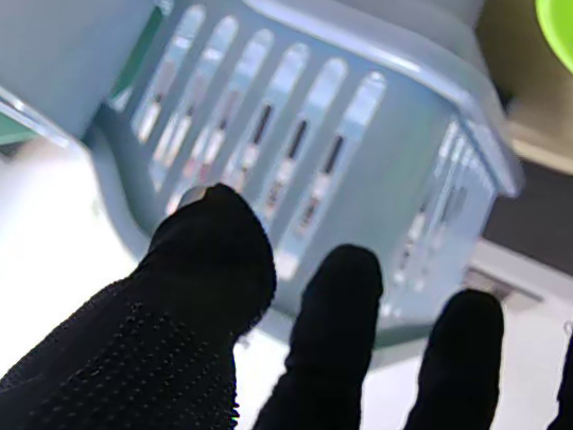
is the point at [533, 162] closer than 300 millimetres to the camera No.
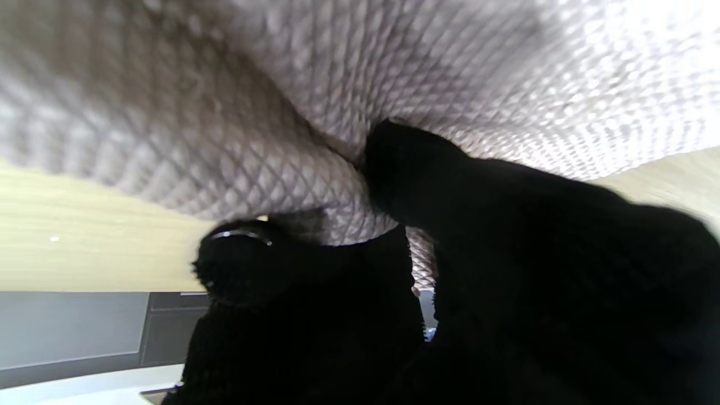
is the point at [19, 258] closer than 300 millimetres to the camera Yes.
